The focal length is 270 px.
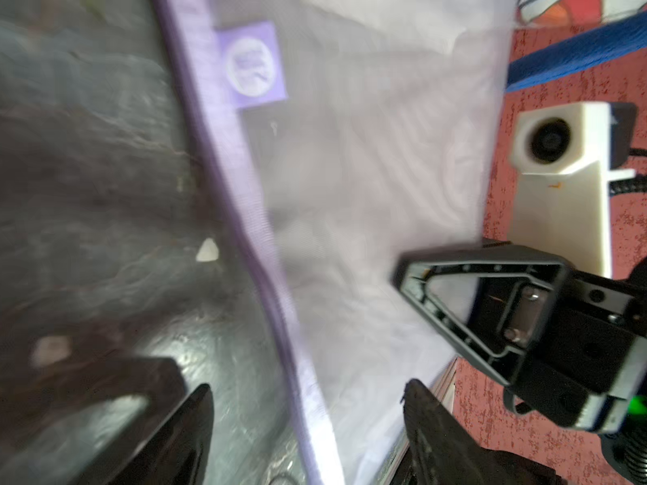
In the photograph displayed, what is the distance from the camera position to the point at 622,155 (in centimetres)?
14.5

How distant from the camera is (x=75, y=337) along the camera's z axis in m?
0.069

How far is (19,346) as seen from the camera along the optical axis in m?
0.060

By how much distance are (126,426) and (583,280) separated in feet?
0.676

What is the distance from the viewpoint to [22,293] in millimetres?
60

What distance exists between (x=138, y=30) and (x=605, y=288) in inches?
8.37

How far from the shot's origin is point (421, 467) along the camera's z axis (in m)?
0.085

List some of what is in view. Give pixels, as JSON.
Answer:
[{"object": "pencil pouch", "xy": [345, 189]}]

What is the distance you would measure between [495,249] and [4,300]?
0.606ft

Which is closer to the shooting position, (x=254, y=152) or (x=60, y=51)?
(x=60, y=51)

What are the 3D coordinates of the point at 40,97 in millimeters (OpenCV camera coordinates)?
(-66, -32, 59)

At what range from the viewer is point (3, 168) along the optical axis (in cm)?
5.5

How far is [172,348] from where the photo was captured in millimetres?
91

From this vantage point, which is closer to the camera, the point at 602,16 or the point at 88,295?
the point at 88,295

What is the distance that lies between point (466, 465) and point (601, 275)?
0.152 meters

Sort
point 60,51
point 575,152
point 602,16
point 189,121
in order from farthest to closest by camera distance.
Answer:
point 602,16, point 575,152, point 189,121, point 60,51

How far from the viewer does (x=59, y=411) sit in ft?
0.220

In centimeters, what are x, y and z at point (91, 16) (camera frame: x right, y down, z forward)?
(-5.9, -5.4, 6.5)
